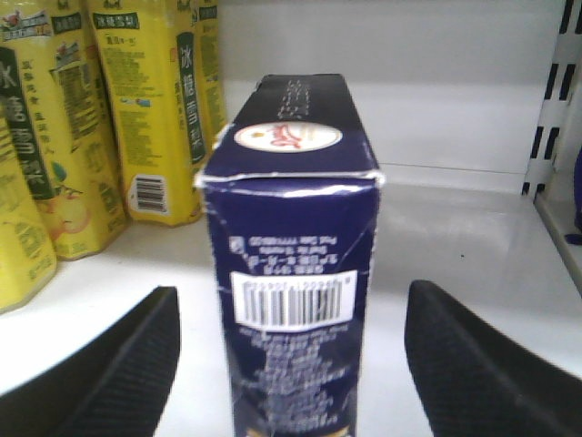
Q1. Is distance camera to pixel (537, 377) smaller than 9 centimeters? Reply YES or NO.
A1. YES

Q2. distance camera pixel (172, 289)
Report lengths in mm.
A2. 109 millimeters

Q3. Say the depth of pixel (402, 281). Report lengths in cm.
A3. 27.9 centimeters

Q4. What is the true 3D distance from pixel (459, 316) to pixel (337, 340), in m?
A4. 0.036 meters

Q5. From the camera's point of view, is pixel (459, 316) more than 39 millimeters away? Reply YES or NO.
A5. YES

